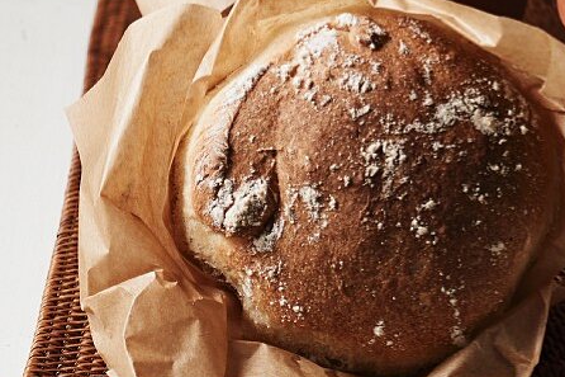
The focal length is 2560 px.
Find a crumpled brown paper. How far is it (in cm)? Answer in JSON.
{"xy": [199, 320], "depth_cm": 79.0}
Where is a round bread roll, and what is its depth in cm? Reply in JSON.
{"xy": [370, 192], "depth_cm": 79.6}
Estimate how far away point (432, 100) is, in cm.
81.2
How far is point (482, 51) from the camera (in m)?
0.846
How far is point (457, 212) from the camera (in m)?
0.799
